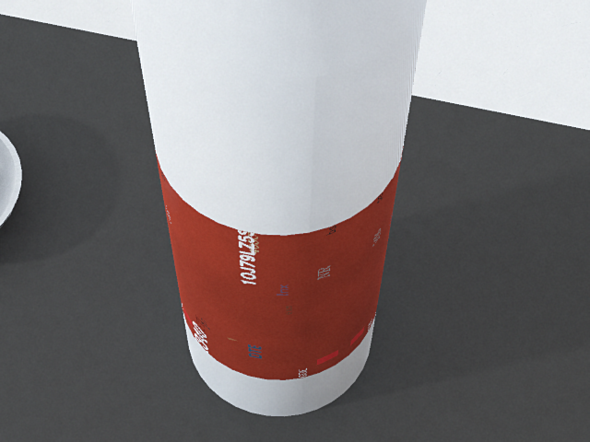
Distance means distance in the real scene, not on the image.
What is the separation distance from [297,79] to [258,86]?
0.011 meters

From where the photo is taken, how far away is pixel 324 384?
452 millimetres

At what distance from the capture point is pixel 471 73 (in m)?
1.610

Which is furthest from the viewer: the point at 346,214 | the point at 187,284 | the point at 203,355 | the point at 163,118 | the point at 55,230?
the point at 55,230

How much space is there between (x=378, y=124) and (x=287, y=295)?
0.090m

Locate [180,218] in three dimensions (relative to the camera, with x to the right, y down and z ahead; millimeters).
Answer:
(-40, -1, 362)

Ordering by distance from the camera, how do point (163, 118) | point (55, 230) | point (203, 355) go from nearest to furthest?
1. point (163, 118)
2. point (203, 355)
3. point (55, 230)

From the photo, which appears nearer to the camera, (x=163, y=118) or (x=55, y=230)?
(x=163, y=118)

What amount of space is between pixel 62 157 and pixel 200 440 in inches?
6.99

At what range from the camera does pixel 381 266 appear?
41.0 cm

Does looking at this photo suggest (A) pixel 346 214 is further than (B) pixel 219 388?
No

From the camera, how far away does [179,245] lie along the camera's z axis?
1.259 ft

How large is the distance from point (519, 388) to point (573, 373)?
28 millimetres

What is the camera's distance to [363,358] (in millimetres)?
472

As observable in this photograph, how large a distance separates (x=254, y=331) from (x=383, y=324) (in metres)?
0.112

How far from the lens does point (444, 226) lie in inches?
20.76

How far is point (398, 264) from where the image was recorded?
0.514m

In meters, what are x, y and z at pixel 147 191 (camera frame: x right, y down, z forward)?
(-0.077, -0.016, 0.537)

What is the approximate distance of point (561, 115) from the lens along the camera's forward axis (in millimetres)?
1566

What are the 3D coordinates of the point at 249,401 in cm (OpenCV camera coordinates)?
(-2.0, 8.1, 46.0)

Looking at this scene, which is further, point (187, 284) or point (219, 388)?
point (219, 388)

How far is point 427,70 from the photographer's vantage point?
1.612 meters

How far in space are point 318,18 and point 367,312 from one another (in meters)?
0.184
